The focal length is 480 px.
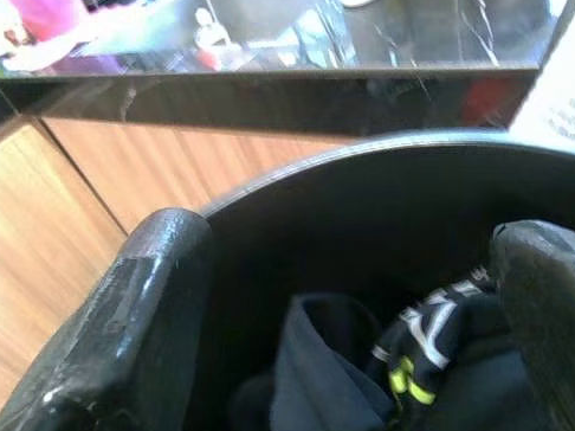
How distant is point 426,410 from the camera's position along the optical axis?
8.06 inches

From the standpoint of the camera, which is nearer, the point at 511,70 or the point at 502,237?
the point at 502,237

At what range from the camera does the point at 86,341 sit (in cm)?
6.3

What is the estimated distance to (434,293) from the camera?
0.26 m

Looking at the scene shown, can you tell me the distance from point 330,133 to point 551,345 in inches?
22.36

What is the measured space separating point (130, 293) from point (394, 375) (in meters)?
0.17

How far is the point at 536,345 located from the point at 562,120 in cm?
18.1

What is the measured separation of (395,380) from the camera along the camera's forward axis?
0.22 meters

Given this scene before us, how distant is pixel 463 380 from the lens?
0.660ft

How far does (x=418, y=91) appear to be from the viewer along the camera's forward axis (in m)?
0.49

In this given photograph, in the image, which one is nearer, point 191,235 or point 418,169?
point 191,235

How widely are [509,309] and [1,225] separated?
1.06 meters

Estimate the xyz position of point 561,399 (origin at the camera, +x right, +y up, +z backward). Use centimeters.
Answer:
(4.4, -3.0, -7.7)

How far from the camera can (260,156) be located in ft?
2.55

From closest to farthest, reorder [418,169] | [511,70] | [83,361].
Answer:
[83,361] < [418,169] < [511,70]

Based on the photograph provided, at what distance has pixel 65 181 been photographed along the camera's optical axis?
3.286 ft

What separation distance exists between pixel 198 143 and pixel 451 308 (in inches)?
27.50

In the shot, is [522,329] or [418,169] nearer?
[522,329]

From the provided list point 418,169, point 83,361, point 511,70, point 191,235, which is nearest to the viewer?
point 83,361

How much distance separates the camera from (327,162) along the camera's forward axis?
0.23 m

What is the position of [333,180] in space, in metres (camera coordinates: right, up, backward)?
(0.022, 0.017, -0.234)

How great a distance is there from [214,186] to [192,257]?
0.82 m

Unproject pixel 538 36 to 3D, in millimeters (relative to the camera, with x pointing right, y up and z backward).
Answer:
(224, 159, -410)
